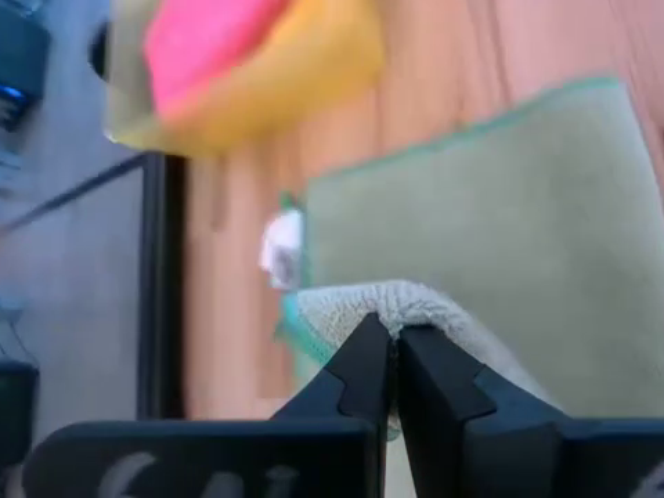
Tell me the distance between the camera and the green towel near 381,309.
about 4.1 in
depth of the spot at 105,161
about 87.8 in
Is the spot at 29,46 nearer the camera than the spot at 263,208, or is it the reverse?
the spot at 263,208
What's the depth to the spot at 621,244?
about 6.9 in
